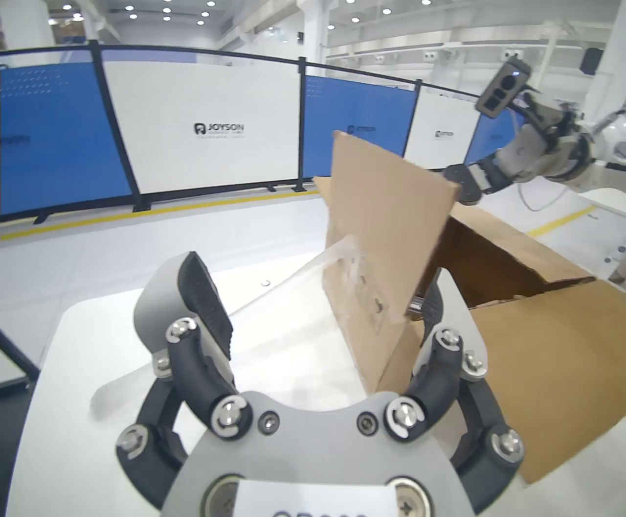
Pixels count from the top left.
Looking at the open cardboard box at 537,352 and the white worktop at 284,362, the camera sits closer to the open cardboard box.
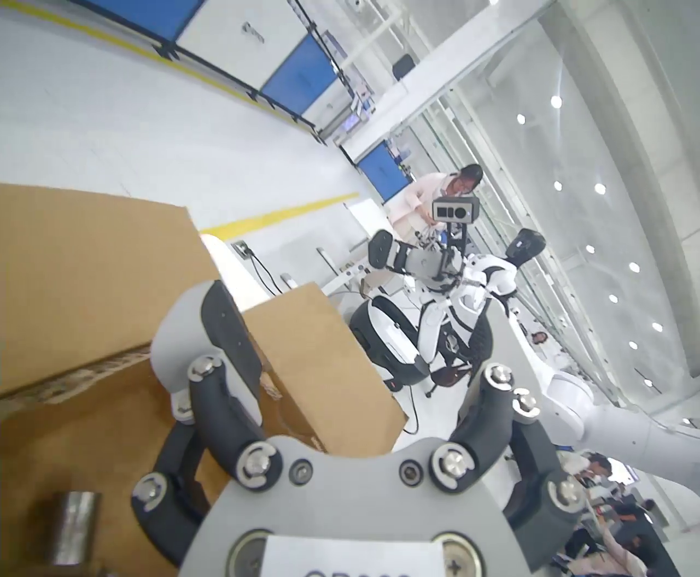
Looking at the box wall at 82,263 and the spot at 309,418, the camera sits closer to the box wall at 82,263.
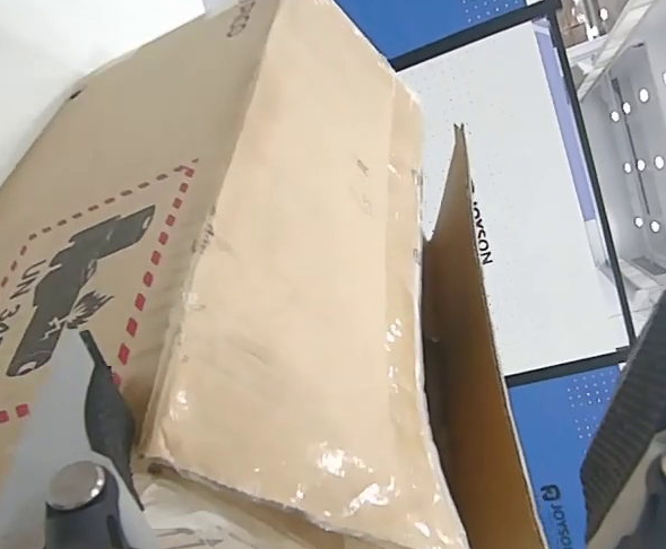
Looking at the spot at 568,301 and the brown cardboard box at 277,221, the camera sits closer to the brown cardboard box at 277,221.
